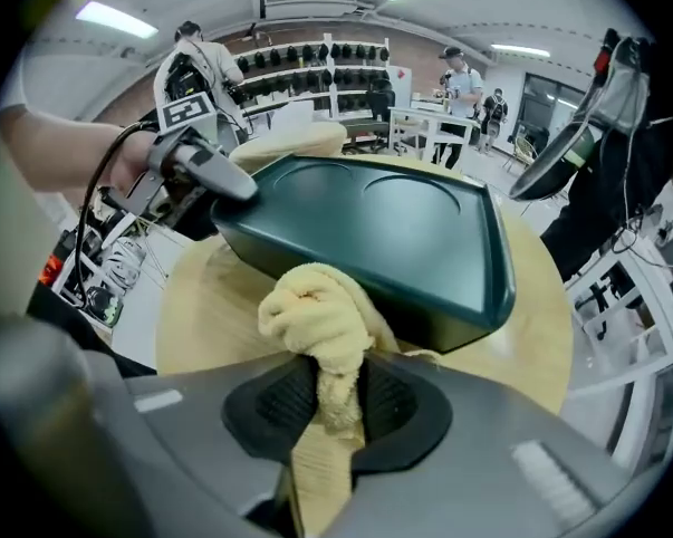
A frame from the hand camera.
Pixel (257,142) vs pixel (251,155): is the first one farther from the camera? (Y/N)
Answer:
Y.
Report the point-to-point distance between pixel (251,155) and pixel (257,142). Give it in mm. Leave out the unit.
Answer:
85
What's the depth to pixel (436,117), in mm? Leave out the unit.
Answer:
1005
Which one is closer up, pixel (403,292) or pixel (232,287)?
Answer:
pixel (403,292)
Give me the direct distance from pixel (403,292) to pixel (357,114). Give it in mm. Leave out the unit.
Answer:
3666
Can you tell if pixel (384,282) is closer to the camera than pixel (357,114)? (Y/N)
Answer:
Y.
